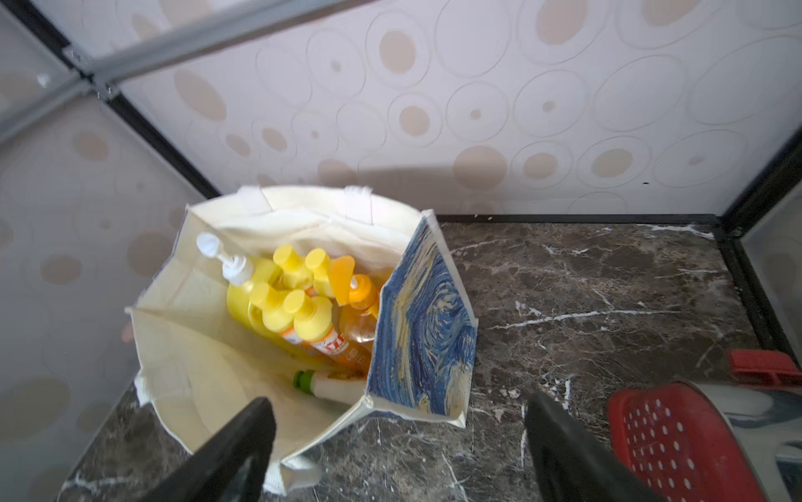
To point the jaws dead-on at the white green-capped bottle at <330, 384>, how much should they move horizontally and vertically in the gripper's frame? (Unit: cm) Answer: Left by 10.1 cm and down by 25.3 cm.
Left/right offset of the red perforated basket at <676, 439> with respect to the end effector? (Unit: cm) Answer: Right by 23.3 cm.
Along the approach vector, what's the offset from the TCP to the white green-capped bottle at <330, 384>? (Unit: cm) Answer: 21.6 cm.
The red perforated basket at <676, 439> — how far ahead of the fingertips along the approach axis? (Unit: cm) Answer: 8.4 cm.
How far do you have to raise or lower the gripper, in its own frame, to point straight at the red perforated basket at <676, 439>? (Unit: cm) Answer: Down by 15.1 cm.
